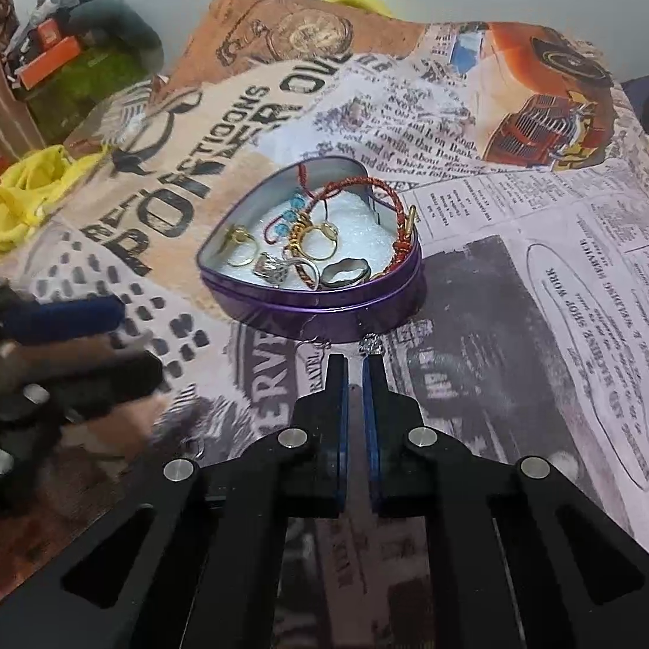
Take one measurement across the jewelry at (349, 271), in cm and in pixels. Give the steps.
True size ≈ 2.3 cm
Edges: (319, 281), (369, 266)
Size in the image = √((369 - 319)² + (281 - 266)²) = 52 px
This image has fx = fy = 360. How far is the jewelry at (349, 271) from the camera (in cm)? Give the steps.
Depth = focal length · true size / size in the image = 360 · 2.3 / 52 = 15.9 cm
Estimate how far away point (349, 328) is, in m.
0.15
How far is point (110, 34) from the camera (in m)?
1.04
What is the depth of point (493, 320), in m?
0.15
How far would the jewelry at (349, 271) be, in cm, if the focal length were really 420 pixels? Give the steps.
Depth = focal length · true size / size in the image = 420 · 2.3 / 52 = 18.6 cm
